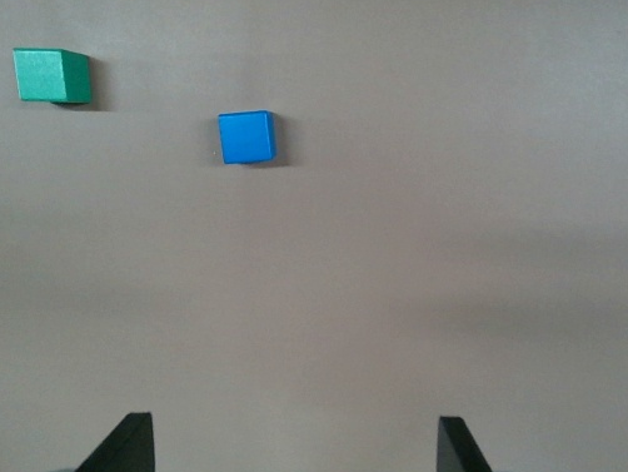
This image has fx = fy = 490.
You point straight at the blue cube after moving 74 mm left and 136 mm up.
For the fingertips to be even with the blue cube, the arm must advance 336 mm.
